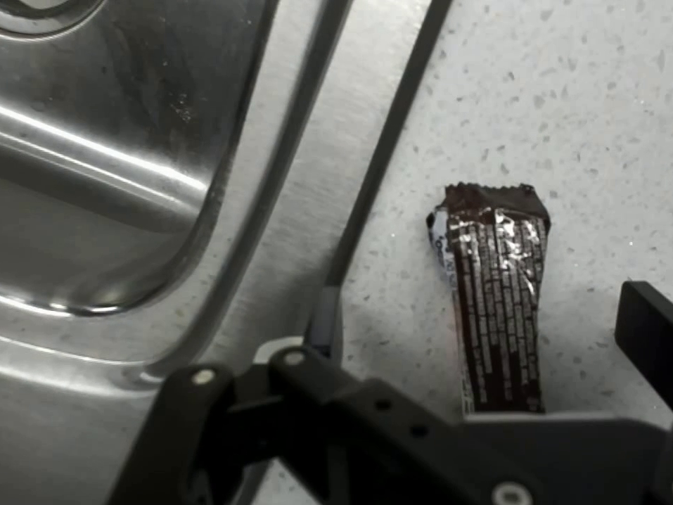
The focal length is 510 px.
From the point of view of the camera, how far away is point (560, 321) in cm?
17.6

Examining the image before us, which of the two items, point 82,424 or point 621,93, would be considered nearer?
point 621,93

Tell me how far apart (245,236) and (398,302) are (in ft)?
0.19

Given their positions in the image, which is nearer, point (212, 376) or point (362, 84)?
point (212, 376)

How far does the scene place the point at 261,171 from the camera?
17.6cm

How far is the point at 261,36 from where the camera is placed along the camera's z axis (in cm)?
17.1

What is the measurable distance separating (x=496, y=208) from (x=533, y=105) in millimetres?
40

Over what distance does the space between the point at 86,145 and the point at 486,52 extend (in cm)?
22.3

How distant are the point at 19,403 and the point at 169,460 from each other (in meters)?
0.15

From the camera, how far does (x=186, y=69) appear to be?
0.29 metres

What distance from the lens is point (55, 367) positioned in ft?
0.66

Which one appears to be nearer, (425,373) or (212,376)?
(212,376)

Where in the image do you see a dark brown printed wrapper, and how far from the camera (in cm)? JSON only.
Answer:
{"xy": [498, 302], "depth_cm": 14.8}

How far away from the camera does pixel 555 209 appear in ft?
0.55

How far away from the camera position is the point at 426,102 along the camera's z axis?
0.534 feet

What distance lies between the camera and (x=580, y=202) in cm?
16.5

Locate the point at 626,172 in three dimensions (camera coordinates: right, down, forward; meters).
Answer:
(0.096, -0.026, 0.161)

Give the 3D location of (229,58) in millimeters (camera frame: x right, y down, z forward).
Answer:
(-58, -107, 288)
